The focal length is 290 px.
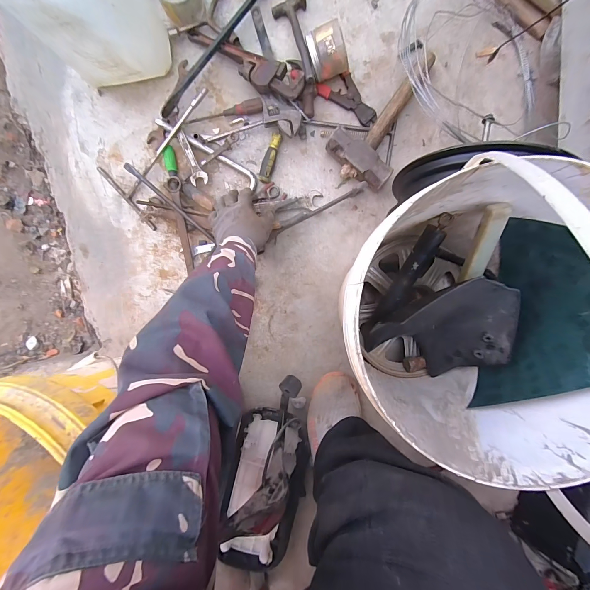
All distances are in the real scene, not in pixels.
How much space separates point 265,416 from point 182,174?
0.55 meters

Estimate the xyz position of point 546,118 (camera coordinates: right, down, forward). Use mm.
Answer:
(505, -355, 587)

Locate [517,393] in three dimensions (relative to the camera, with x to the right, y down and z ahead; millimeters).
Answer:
(297, 131, 391)

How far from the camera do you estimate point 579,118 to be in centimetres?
47.8

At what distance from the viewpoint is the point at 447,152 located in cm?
41.4

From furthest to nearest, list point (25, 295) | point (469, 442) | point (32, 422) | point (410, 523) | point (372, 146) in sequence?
1. point (25, 295)
2. point (372, 146)
3. point (469, 442)
4. point (32, 422)
5. point (410, 523)

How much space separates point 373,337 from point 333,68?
53.0 cm

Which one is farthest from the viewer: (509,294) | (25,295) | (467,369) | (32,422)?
(25,295)

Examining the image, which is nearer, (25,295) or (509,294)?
(509,294)

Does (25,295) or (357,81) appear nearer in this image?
(357,81)

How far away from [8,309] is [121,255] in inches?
20.24

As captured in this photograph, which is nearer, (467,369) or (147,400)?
(147,400)

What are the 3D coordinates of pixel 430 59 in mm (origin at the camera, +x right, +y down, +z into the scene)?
(274, -476, 588)

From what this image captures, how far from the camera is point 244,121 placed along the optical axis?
0.62 m

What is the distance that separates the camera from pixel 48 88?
0.66 metres

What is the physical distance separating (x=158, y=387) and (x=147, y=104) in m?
0.66

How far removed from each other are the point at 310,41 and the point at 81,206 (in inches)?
24.06

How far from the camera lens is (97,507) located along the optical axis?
167 mm

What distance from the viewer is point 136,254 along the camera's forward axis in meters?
0.67

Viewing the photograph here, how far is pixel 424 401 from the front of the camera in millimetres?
452

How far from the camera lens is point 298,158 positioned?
2.065 feet

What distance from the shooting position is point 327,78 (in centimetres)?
59.1

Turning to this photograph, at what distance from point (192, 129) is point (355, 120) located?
0.35 meters
